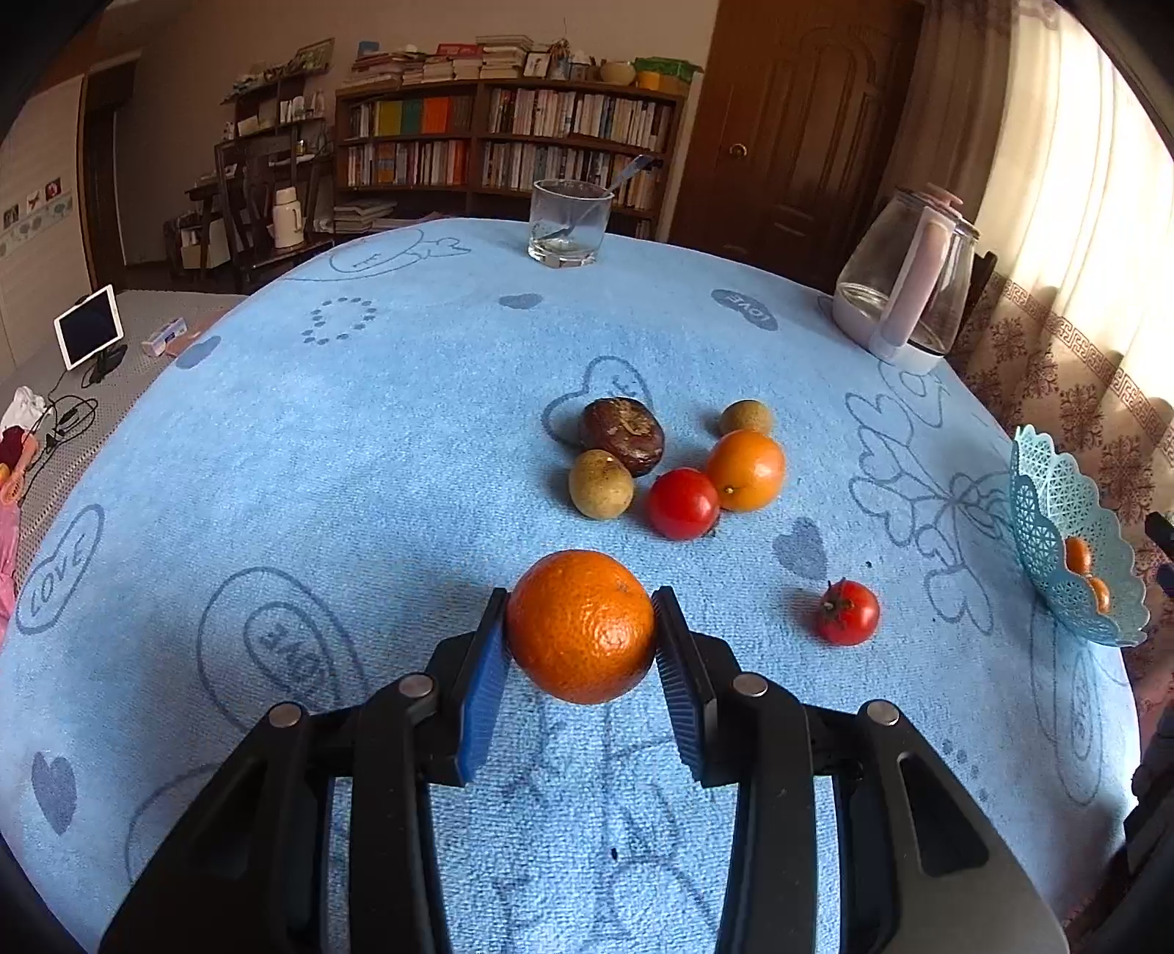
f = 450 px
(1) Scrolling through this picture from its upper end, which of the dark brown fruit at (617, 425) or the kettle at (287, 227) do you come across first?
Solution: the kettle
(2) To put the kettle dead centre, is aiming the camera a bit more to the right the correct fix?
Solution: no
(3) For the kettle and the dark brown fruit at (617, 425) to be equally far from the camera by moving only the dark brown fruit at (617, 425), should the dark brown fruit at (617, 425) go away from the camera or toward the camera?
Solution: away from the camera
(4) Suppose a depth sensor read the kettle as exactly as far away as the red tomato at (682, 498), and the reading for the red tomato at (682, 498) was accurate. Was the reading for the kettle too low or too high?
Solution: too low
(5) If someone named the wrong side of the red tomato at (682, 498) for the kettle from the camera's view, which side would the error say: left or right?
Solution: right
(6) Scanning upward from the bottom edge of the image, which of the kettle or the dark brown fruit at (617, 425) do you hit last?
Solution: the kettle
